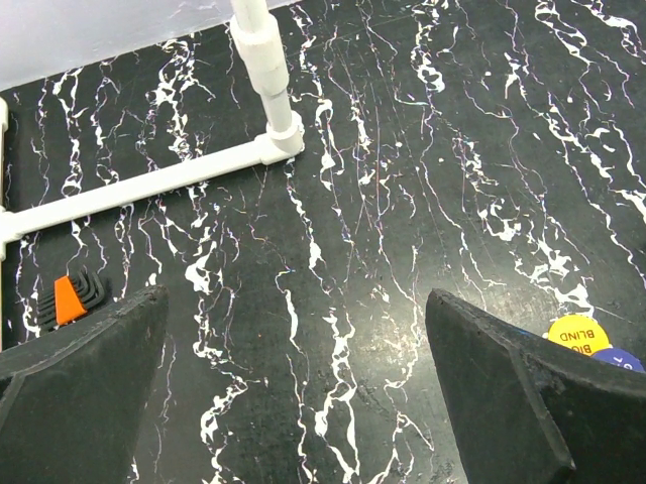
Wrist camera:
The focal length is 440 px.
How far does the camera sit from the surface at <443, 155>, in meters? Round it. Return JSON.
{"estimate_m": 0.48}
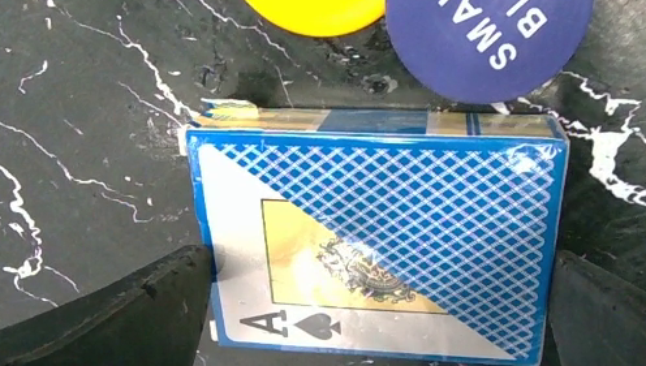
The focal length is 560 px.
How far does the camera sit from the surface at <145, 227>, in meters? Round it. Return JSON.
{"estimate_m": 0.18}
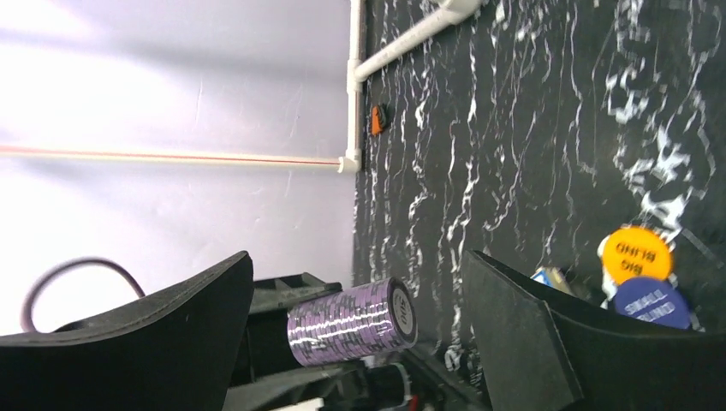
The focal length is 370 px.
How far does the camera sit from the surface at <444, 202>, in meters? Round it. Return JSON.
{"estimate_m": 0.52}
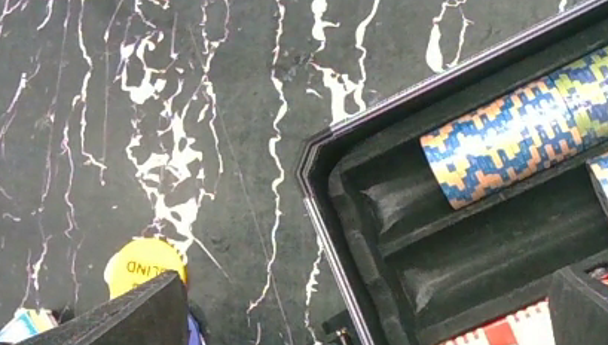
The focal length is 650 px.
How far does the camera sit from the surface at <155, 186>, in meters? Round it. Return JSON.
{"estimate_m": 0.40}
